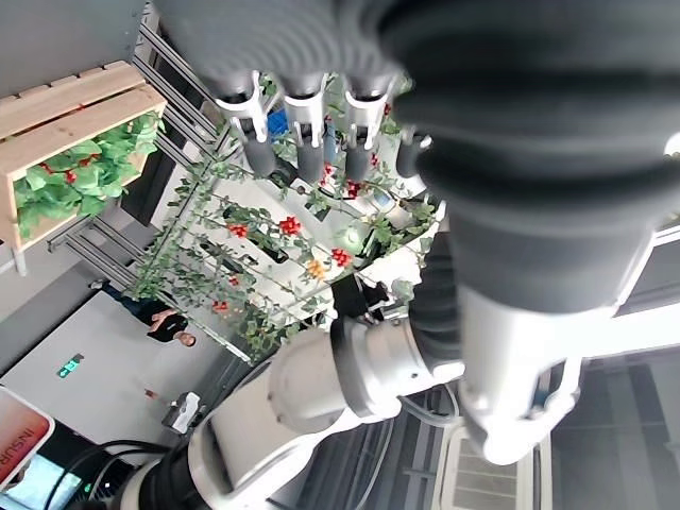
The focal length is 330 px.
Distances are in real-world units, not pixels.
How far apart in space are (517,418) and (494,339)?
8.3 centimetres

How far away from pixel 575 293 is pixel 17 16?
2.199 feet

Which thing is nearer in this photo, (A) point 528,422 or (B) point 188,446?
(A) point 528,422

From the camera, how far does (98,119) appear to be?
0.611m

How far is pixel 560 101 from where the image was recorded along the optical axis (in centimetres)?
4.6

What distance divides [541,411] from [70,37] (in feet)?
2.575

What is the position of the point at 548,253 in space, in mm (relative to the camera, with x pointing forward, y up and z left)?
(67, 4, -41)

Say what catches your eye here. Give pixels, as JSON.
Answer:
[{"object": "crate", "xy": [73, 133]}]

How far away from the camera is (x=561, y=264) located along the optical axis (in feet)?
0.224

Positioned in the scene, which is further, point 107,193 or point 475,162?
point 107,193

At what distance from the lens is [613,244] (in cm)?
6.3

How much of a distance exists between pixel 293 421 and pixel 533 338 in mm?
258

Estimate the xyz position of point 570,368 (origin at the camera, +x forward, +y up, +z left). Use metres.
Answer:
(0.185, -0.052, -0.123)

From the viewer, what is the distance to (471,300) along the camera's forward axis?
0.299 feet

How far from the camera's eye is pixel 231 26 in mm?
68

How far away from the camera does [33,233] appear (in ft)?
2.045

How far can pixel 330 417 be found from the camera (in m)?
0.293

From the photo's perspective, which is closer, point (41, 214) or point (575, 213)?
point (575, 213)
